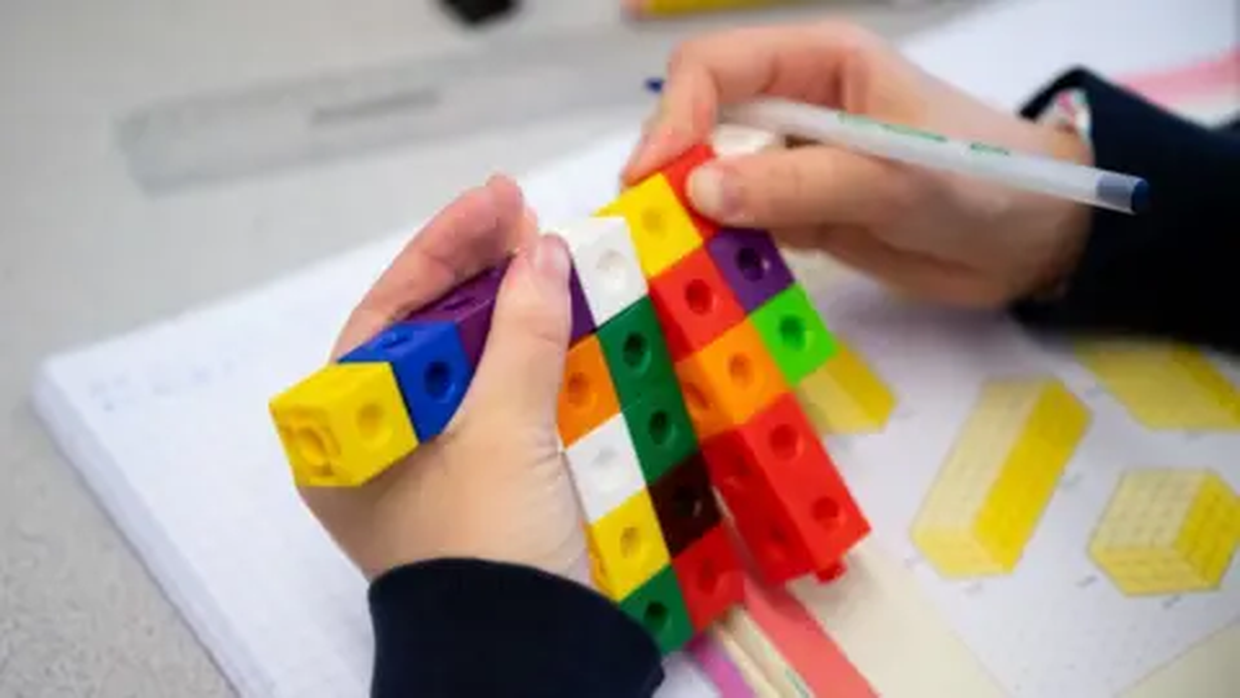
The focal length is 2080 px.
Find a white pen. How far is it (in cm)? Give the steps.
Pixel: (944, 153)
Endpoints: (649, 86), (1145, 200)
Apparent size = sqrt((1145 - 649)^2 + (200 - 86)^2) = 509 px
True size: about 14.0 cm
Distance from the camera = focal length * true size / apparent size = 2080 * 14.0 / 509 = 57.2 cm
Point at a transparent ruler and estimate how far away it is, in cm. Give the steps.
Pixel: (381, 107)
Endpoints: (127, 153), (665, 55)
Apparent size = sqrt((665 - 127)^2 + (153 - 55)^2) = 547 px
True size: about 19.2 cm
Distance from the camera = focal length * true size / apparent size = 2080 * 19.2 / 547 = 73.0 cm
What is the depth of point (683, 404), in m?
0.563
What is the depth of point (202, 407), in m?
0.626
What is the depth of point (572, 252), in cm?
54.0
